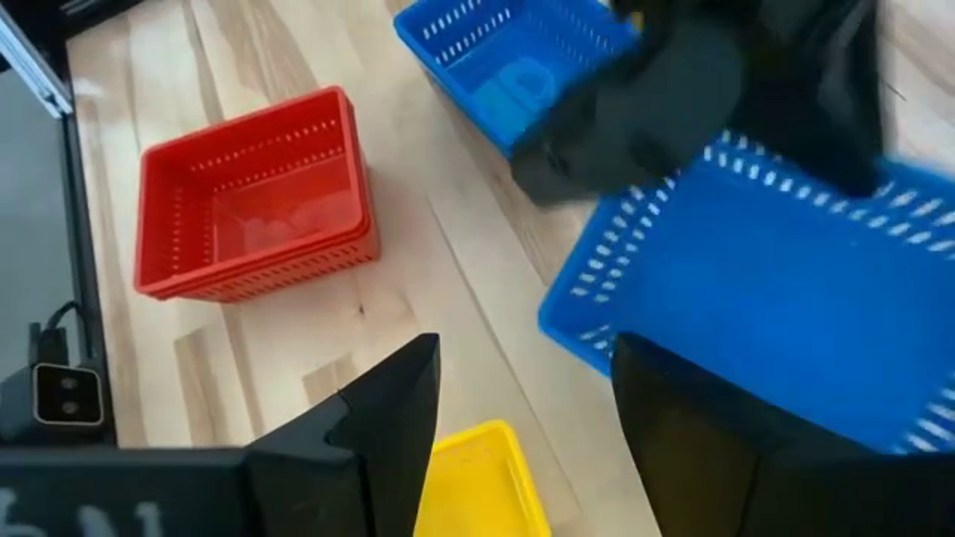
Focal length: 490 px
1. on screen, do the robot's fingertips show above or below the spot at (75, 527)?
above
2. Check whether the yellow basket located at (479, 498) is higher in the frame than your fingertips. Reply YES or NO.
NO
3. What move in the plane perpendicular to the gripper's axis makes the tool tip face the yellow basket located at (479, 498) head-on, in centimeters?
1.1 cm to the left, 17.1 cm down
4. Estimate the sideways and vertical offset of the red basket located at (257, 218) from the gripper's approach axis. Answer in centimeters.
19.0 cm to the left, 4.3 cm down
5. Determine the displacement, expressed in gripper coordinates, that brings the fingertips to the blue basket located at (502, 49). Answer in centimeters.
0.7 cm to the right, 8.5 cm up, 35.6 cm forward
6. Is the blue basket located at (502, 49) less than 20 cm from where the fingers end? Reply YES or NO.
NO
